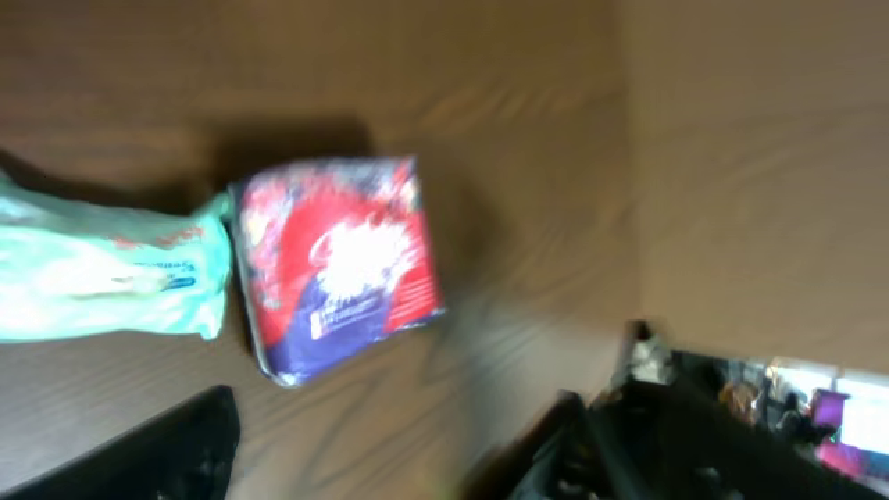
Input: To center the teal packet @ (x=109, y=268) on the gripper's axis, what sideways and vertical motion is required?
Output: Go 15.0 cm left and 2.2 cm down.
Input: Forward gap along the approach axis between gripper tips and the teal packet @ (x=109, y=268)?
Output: Estimated 10.4 cm.
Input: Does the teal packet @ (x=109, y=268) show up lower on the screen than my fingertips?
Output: No.
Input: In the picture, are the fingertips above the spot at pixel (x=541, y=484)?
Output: Yes.
